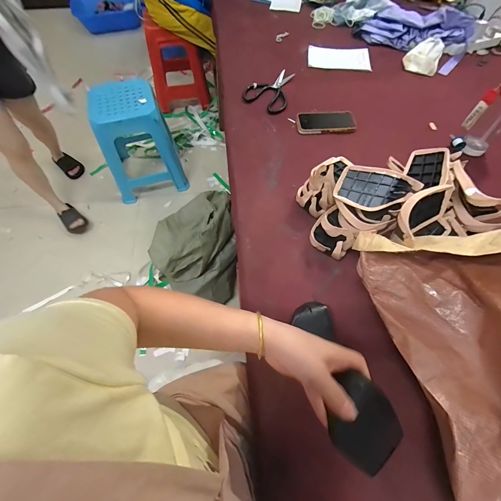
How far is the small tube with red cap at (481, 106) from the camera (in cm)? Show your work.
Edge pixels: (498, 87), (464, 129)
Physical span ≈ 13.4 cm
Apparent span = sqrt((498 - 464)^2 + (129 - 87)^2) = 54 px
Focal length ≈ 260 px
Distance from the camera = focal length * physical span / apparent span = 260 * 13.4 / 54 = 64.5 cm
